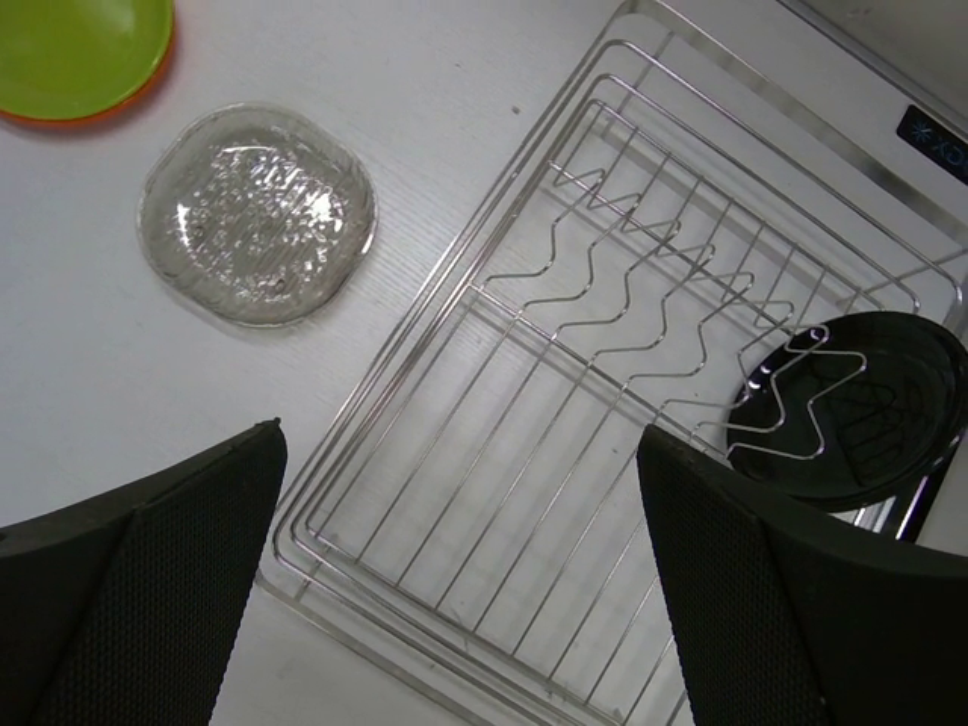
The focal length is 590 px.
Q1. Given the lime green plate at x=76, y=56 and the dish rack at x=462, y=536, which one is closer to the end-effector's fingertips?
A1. the dish rack

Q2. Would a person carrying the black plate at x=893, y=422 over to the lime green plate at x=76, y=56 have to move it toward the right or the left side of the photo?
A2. left

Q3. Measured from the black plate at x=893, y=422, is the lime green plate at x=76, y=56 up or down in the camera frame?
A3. up

